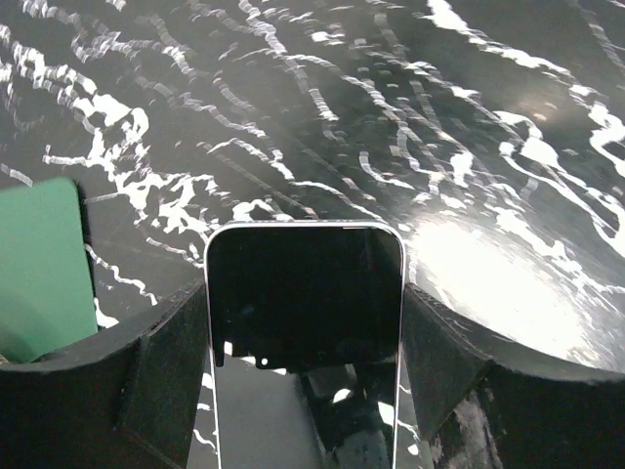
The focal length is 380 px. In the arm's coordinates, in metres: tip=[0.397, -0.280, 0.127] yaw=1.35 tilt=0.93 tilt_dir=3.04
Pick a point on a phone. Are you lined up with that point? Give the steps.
Phone: at (307, 293)
Going straight down, the gripper lands at: (309, 287)
Error right in the image ≈ 0.001 m
Error up in the image ≈ -0.001 m
Image right, in the arm's axes = (cos(yaw), sin(yaw)) = (cos(1.35), sin(1.35)) = (0.219, 0.976)
Image up, in the arm's axes = (-sin(yaw), cos(yaw)) = (-0.976, 0.219)
Move = error right × image right + error up × image up = 0.001 × (0.219, 0.976) + (-0.001) × (-0.976, 0.219) = (0.001, 0.001) m
New position = tip + move = (0.397, -0.280) + (0.001, 0.001) = (0.398, -0.279) m
Length of the move = √(0.001² + 0.001²) = 0.001 m
Lined up (within 0.02 m)? 0.001 < 0.02, so yes
